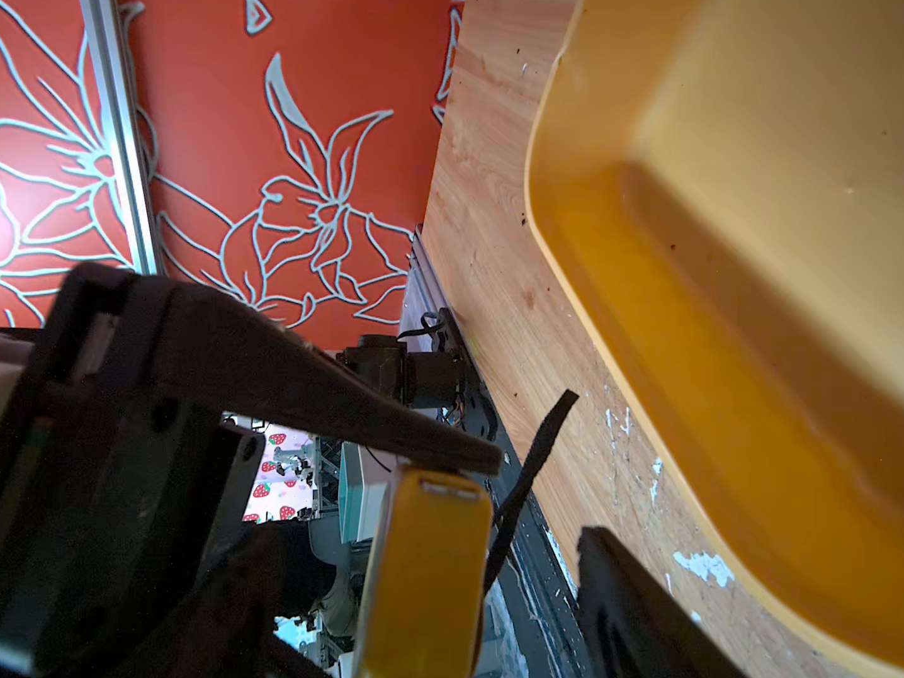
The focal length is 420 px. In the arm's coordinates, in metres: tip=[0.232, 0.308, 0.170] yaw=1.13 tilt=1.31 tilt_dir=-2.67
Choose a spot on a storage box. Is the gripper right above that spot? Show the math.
Storage box: pixel (628, 310)
Going straight down, the gripper lands at: (439, 553)
Error right in the image ≈ -0.061 m (measured parallel to the ground, though from here the point appears right of the landing spot)
Error up in the image ≈ 0.068 m
Image right, in the arm's axes = (cos(yaw), sin(yaw)) = (cos(1.13), sin(1.13)) = (0.427, 0.904)
Image up, in the arm's axes = (-sin(yaw), cos(yaw)) = (-0.904, 0.427)
Move = error right × image right + error up × image up = -0.061 × (0.427, 0.904) + 0.068 × (-0.904, 0.427) = (-0.088, -0.026) m
Target = tip + move = (0.232, 0.308) + (-0.088, -0.026) = (0.144, 0.282) m
Distance to move = √((-0.088)² + (-0.026)²) = 0.092 m
Lined up (within 0.02 m)? 0.092 ≥ 0.02, so no
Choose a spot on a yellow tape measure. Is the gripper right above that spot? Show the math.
Yellow tape measure: pixel (420, 585)
Going straight down, the gripper lands at: (439, 553)
Error right in the image ≈ 0.008 m (measured parallel to the ground, though from here the point appears left of the landing spot)
Error up in the image ≈ -0.003 m
Image right, in the arm's axes = (cos(yaw), sin(yaw)) = (cos(1.13), sin(1.13)) = (0.427, 0.904)
Image up, in the arm's axes = (-sin(yaw), cos(yaw)) = (-0.904, 0.427)
Move = error right × image right + error up × image up = 0.008 × (0.427, 0.904) + (-0.003) × (-0.904, 0.427) = (0.006, 0.006) m
Target = tip + move = (0.232, 0.308) + (0.006, 0.006) = (0.238, 0.314) m
Distance to move = √(0.006² + 0.006²) = 0.008 m
Lined up (within 0.02 m)? 0.008 < 0.02, so yes
